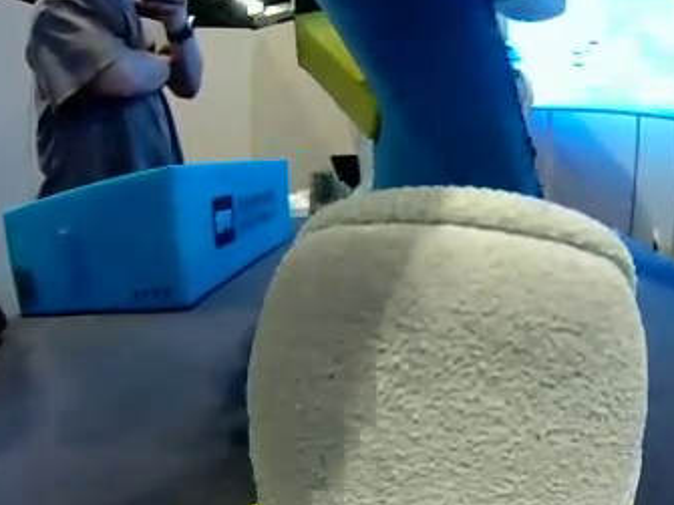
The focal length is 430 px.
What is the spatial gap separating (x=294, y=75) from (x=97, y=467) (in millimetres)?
2689

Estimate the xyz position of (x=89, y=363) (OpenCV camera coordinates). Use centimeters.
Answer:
(-21.1, 7.6, 30.4)

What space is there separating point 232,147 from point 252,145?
162mm

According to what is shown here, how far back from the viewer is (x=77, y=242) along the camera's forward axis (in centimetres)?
41.8

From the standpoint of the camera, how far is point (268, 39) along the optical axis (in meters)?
2.600

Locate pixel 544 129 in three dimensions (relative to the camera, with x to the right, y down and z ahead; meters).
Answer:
(1.009, -0.675, 1.945)

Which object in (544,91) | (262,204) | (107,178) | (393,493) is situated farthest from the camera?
(544,91)

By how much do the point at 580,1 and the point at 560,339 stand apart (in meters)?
2.152

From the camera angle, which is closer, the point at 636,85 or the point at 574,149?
the point at 636,85

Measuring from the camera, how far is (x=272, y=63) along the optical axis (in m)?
2.608

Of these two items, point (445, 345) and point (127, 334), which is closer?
point (445, 345)

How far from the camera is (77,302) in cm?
43.8

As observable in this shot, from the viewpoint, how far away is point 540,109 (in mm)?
1825

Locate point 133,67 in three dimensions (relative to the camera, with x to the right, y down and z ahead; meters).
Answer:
(-0.414, -0.376, 0.717)

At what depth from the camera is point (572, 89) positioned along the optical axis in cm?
164.3

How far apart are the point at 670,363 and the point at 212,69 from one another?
108.03 inches

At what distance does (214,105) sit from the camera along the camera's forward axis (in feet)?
8.156

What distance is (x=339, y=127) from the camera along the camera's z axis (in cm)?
250.7

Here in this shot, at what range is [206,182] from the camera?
1.470ft

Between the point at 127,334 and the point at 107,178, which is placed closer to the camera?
the point at 127,334

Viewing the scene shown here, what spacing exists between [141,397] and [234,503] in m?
0.127

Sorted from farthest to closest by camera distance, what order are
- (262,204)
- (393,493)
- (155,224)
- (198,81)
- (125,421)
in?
(198,81)
(262,204)
(155,224)
(125,421)
(393,493)

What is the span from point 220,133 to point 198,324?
241.4 centimetres
